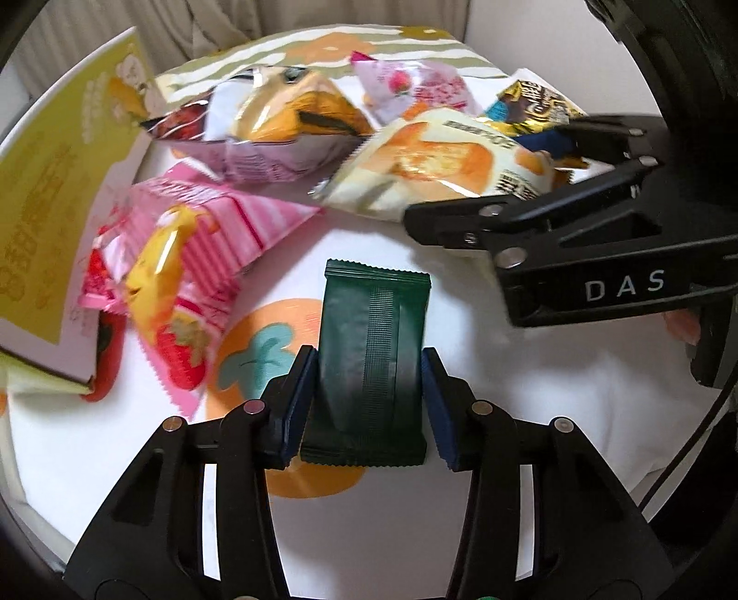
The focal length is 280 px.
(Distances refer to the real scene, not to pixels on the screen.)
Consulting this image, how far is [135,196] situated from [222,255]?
6.1 cm

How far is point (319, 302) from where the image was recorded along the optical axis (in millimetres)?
136

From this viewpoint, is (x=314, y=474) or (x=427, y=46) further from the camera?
(x=427, y=46)

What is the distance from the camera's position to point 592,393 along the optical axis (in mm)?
112

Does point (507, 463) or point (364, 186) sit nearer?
point (507, 463)

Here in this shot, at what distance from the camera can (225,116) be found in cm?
10.9

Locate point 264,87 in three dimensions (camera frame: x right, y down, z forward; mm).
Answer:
(-54, -105, 115)

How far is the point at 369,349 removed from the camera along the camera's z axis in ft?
0.38

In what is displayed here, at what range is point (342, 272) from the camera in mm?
125

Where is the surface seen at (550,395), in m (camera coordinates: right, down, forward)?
(0.092, 0.055, 0.115)

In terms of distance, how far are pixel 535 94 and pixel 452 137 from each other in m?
0.10

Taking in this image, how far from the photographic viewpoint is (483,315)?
0.13 metres

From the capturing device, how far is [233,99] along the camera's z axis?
11.1 cm

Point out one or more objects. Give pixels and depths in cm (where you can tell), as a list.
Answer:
- cloth (530, 415)
- green packet (373, 364): 11.3 cm

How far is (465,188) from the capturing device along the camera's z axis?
0.11m

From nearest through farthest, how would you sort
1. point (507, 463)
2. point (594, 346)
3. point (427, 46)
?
point (507, 463)
point (594, 346)
point (427, 46)

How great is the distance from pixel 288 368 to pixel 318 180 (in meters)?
0.11
